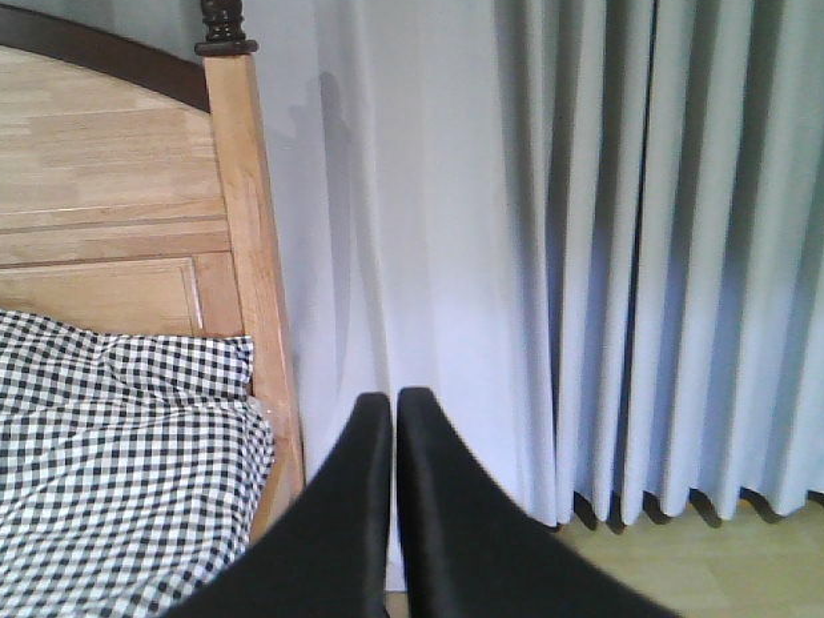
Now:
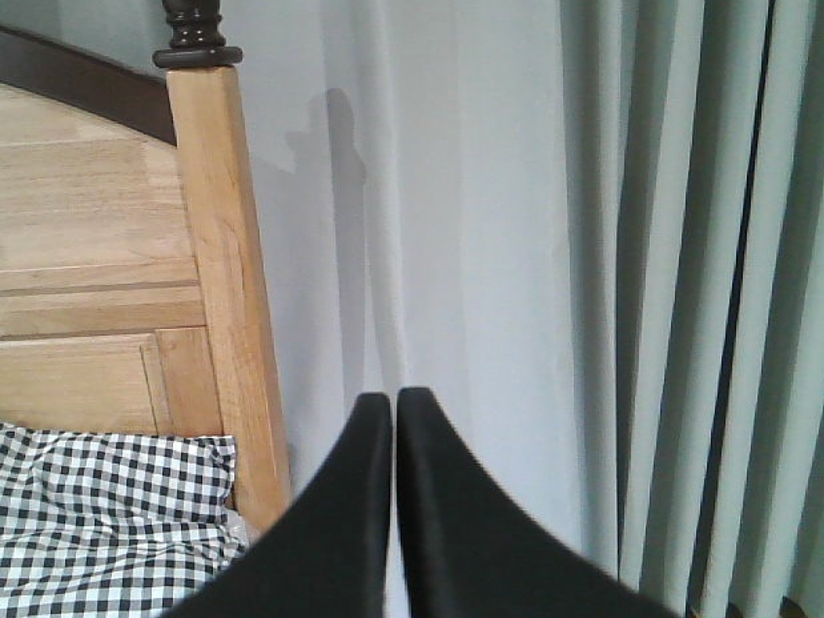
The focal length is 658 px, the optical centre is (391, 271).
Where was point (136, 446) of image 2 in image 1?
[178, 344]
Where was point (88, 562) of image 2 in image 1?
[150, 414]
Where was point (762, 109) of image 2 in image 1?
[652, 88]
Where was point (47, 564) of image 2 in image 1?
[121, 414]
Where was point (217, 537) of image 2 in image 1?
[242, 407]
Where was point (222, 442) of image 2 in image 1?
[243, 341]
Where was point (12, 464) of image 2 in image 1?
[85, 354]
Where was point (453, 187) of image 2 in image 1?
[417, 147]
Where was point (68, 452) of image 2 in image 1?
[127, 346]
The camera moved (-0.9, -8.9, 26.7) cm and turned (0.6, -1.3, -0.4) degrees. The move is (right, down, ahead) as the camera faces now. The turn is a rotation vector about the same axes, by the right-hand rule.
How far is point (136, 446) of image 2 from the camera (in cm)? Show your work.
In image 1: (178, 344)
Lens distortion: small
Without the rotation = (178, 344) rotated by (-0.6, 1.3, 0.4) degrees = (194, 349)
Disparity in y = 349 − 446 = -97 px
Pixels from centre = 349 − 271 = 78 px
Depth = (focal length × move down − pixels from centre × move ahead) / disparity = (658 × (-8.9) − 78 × 26.7) / (-97) = (-5856.2 − 2082.6) / (-97) = -7938.8 / (-97) = 81.8 cm
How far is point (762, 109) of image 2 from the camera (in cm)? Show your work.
In image 1: (652, 88)
Lens distortion: small
Without the rotation = (652, 88) rotated by (-0.6, 1.3, 0.4) degrees = (670, 96)
Disparity in x = 670 − 762 = -92 px
Pixels from centre = 670 − 391 = 279 px
Depth = (focal length × move right − pixels from centre × move ahead) / disparity = (658 × (-0.9) − 279 × 26.7) / (-92) = (-592.2 − 7449.3) / (-92) = -8041.5 / (-92) = 87.4 cm
